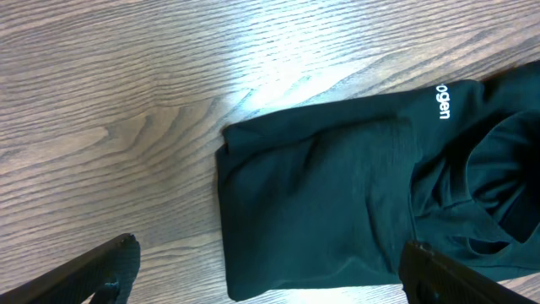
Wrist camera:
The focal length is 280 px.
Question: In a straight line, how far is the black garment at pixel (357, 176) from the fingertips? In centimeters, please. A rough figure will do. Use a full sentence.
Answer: The straight-line distance between the gripper tips and the black garment is 15 cm.

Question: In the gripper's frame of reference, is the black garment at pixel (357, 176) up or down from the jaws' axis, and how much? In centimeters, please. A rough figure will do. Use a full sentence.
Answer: The gripper's vertical error to the black garment at pixel (357, 176), expressed in its own frame, is 4 cm down.

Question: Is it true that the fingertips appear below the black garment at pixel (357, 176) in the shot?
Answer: Yes.

